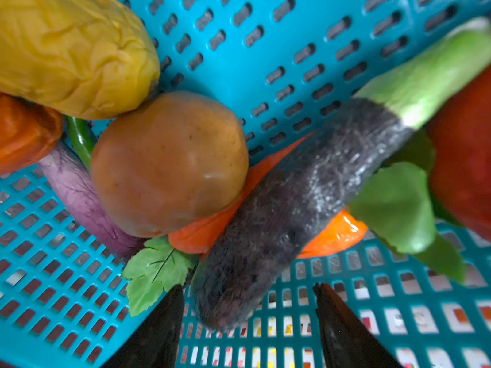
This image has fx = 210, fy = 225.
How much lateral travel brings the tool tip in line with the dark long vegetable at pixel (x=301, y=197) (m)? Right: 0.020 m
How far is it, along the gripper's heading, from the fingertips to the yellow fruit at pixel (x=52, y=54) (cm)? About 1.3 cm
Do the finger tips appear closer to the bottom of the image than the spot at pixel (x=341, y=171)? Yes
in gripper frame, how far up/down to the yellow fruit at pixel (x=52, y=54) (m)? Up: 0.091 m
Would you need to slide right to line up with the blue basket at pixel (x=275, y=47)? Yes
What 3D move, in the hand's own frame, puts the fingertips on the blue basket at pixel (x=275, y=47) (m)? Right: 0.014 m / up: 0.095 m / forward: 0.048 m
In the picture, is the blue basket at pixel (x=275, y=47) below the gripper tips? No
